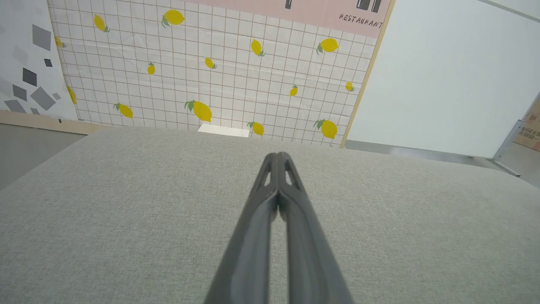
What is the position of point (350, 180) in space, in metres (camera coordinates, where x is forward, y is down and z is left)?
(0.357, 0.062, -0.144)

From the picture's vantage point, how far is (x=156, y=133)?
429mm

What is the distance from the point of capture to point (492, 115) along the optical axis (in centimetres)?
110.5

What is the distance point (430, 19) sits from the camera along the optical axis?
880 millimetres

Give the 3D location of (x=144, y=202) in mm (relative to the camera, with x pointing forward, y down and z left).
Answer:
(256, 73, 153)

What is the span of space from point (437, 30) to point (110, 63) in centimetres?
142.4

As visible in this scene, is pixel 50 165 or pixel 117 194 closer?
pixel 117 194

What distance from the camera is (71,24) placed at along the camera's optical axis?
744 millimetres

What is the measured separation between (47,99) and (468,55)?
1.980 meters

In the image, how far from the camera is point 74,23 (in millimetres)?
741

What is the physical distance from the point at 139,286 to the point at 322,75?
0.866 meters

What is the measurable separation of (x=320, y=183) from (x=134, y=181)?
0.909 ft

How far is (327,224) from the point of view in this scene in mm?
260

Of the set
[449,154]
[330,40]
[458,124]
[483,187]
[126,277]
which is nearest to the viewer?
[126,277]

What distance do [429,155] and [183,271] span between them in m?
1.488

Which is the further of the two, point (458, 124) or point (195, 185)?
point (458, 124)

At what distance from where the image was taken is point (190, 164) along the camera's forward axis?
33.7 cm

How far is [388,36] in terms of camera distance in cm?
91.3

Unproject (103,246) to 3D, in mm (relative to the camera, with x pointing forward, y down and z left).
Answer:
(202, 103, 164)

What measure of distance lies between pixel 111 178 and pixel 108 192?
3.0 centimetres

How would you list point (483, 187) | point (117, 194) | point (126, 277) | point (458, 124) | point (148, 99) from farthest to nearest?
1. point (458, 124)
2. point (148, 99)
3. point (483, 187)
4. point (117, 194)
5. point (126, 277)

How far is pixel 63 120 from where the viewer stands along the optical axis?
948mm

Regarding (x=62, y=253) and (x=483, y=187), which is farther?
(x=483, y=187)
